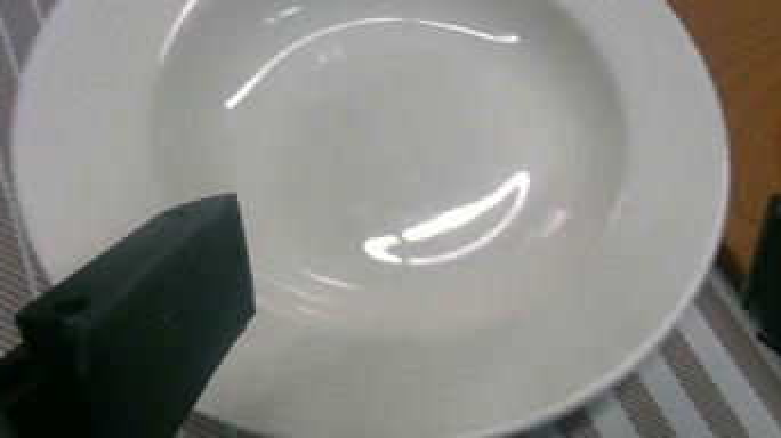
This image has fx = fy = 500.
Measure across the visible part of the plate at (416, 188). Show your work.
Physical span ~ 19.5 cm
Opposite edges: (26, 217), (722, 217)
Span in the image = 722 - 26 = 696 px
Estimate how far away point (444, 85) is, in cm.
19.1
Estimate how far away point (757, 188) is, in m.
0.20
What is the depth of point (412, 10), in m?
0.20
